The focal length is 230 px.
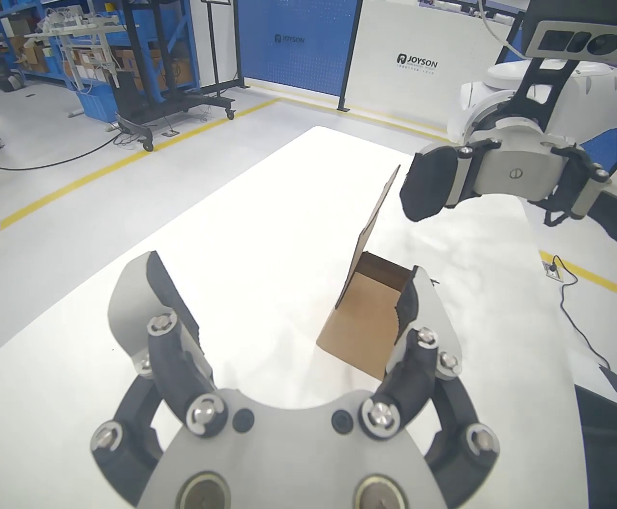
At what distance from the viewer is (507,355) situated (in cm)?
27.1

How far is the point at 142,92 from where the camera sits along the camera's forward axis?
194.0 cm

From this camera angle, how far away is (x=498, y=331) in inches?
11.52

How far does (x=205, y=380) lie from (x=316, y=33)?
11.667ft

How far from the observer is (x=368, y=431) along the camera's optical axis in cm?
5.3

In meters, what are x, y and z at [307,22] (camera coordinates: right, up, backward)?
(0.145, 2.670, -2.441)

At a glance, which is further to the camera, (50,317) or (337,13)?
(337,13)

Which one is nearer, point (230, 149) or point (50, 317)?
point (50, 317)

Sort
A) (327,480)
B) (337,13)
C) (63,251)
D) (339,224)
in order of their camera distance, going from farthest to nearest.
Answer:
(337,13)
(63,251)
(339,224)
(327,480)

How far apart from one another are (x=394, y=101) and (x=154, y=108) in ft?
8.251

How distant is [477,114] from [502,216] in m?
0.386

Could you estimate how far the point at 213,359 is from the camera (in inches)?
9.11

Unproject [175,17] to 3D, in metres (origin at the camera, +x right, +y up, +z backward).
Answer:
(-1.201, 2.429, -2.103)

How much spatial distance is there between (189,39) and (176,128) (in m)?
1.177

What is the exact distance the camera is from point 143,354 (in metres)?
0.077

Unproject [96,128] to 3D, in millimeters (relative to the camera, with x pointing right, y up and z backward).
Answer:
(-1842, 1207, -2004)

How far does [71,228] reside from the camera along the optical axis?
1.159 meters

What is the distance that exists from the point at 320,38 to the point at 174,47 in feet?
5.277

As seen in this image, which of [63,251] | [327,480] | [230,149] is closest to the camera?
[327,480]

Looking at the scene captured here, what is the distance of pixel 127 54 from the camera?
1.955 m

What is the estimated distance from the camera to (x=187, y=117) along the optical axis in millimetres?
2301

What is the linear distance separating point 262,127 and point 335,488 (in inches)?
104.34
